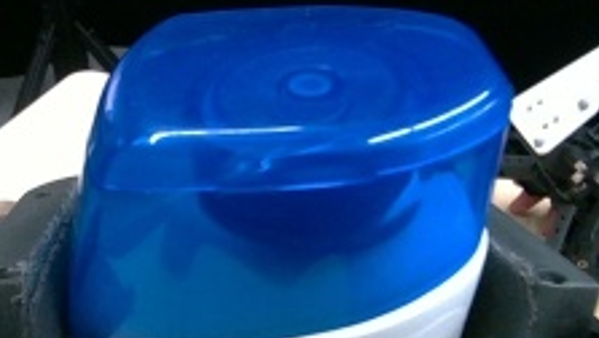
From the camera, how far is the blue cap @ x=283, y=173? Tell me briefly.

I'd estimate 62 millimetres.

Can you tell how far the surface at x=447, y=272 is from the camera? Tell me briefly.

Roughly 75 millimetres from the viewpoint.

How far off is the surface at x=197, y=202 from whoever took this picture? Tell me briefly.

Depth: 62 millimetres.

